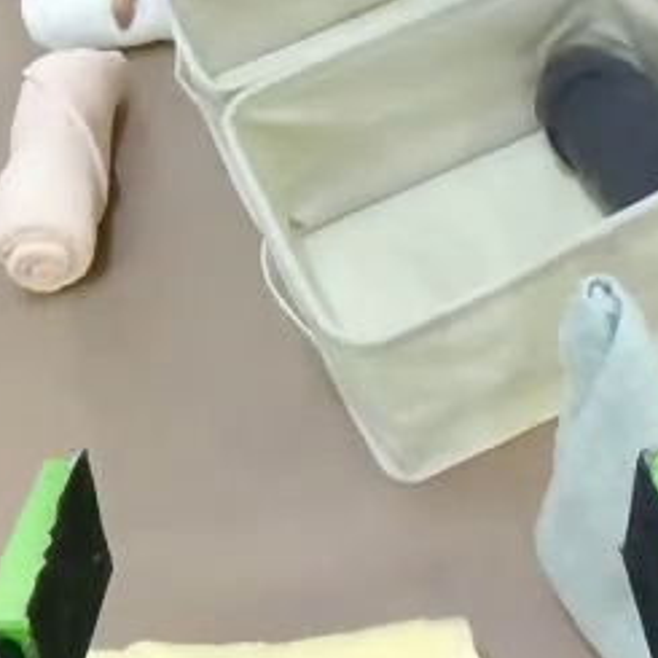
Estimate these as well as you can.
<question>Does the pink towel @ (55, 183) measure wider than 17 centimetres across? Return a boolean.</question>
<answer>false</answer>
